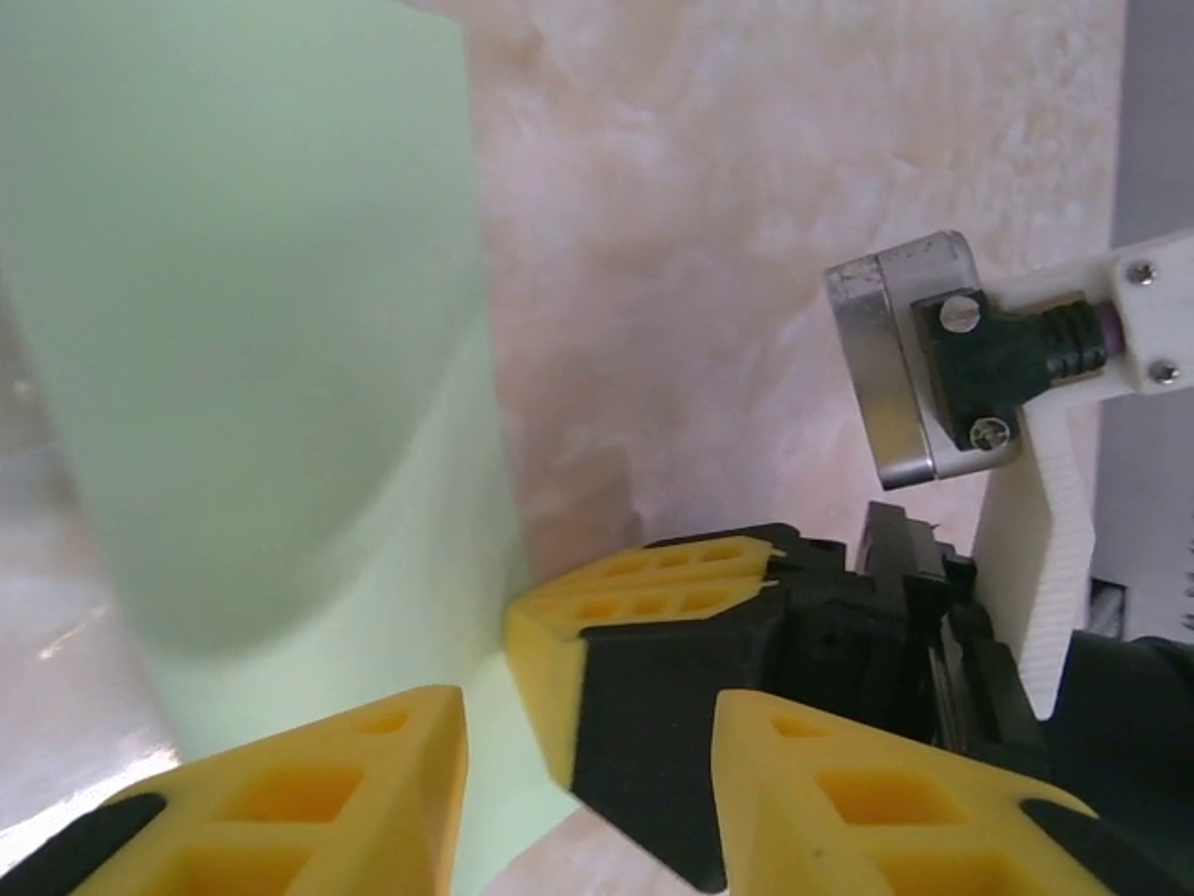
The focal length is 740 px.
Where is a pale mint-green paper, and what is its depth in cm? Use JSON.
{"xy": [243, 269], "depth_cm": 12.5}
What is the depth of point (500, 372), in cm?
16.2
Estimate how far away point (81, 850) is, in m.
0.06
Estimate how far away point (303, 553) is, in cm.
14.0
